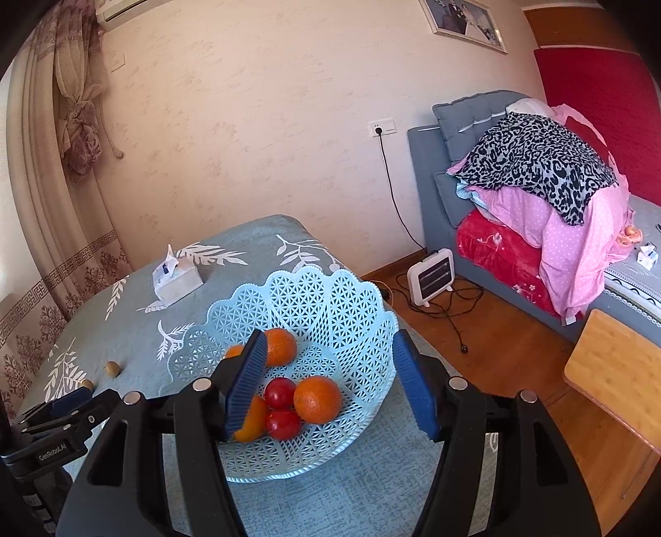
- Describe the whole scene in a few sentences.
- A gripper reaches over a cloth-covered table holding a light blue lattice basket of orange and red fruit, with a tissue pack nearby. Behind it is a bedroom with a pale wall, a patterned curtain and a blue-grey bed piled with pink, red and black-and-white fabric. A small white appliance and some dark cables sit on the wooden floor.
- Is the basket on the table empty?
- No, it has fruit in it.
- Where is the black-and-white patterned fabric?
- It is on top of the pile of pink and red fabric on the bed.
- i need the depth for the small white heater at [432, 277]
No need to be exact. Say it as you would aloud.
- One hundred twenty-seven centimetres
